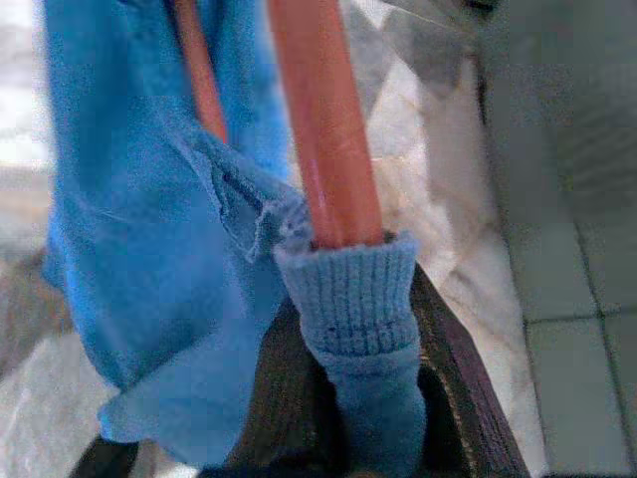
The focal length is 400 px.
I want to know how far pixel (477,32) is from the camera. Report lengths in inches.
Looks like 39.6 inches.
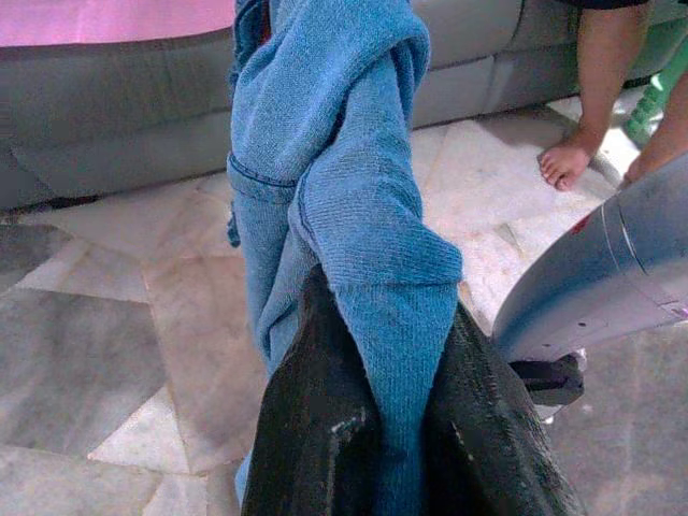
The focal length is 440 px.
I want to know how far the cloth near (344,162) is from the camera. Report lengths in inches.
Looks like 3.3 inches.
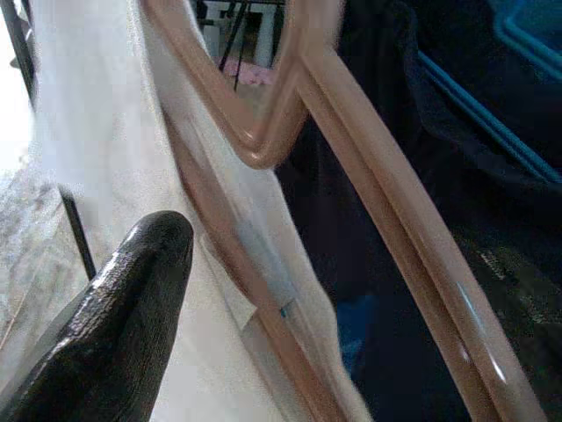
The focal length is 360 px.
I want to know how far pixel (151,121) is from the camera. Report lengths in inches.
Looks like 5.7 inches.
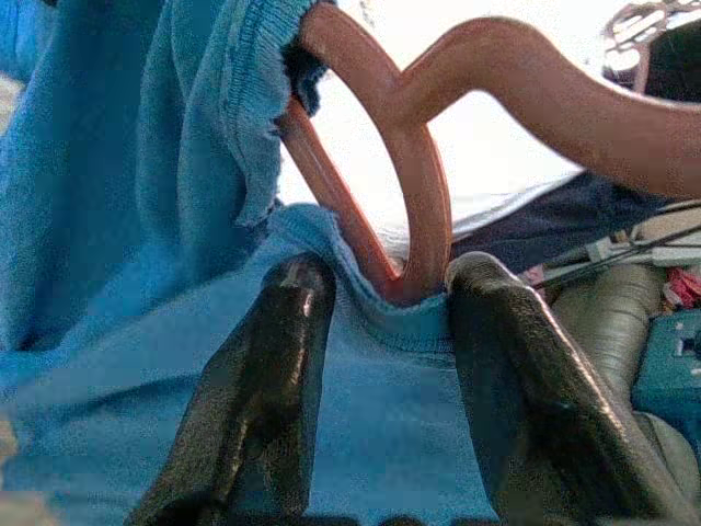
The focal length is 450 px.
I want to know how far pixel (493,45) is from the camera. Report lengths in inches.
Looks like 2.5 inches.
